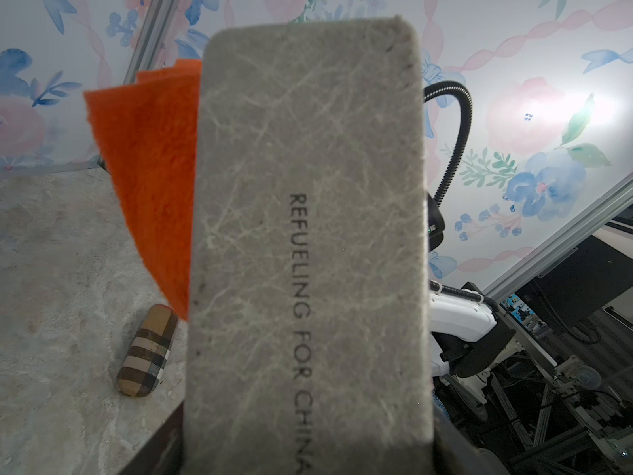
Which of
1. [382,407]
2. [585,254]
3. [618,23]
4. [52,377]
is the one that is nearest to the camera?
[382,407]

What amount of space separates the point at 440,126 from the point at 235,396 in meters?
0.672

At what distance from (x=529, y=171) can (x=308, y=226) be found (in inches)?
29.05

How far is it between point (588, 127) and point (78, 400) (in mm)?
1015

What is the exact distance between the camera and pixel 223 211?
0.069 metres

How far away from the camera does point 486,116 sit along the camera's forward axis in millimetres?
589

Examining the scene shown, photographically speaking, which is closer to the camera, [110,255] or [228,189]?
[228,189]

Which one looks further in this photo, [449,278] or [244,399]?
[449,278]

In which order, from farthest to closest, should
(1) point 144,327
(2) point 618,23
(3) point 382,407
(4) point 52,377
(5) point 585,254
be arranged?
1. (5) point 585,254
2. (2) point 618,23
3. (1) point 144,327
4. (4) point 52,377
5. (3) point 382,407

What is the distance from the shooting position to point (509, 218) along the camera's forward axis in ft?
2.151

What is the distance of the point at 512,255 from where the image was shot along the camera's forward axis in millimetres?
686

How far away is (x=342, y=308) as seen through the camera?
6.7 centimetres

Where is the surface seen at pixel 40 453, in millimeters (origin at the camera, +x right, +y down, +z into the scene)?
(-330, 241, 299)

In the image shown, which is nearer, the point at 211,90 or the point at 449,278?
the point at 211,90

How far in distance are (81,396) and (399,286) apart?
50.0cm

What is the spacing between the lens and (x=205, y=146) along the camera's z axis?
0.071 metres

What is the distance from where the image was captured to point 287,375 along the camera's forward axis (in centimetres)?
6.7

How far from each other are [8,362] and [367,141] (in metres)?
0.530

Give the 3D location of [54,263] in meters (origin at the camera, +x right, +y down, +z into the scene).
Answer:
(-0.470, 0.044, 0.455)

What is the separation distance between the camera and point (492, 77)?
0.565 meters

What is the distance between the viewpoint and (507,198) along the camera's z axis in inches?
25.23

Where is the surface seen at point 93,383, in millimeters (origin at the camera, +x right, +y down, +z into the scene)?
(-331, 203, 377)

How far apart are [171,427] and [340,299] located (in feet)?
0.206
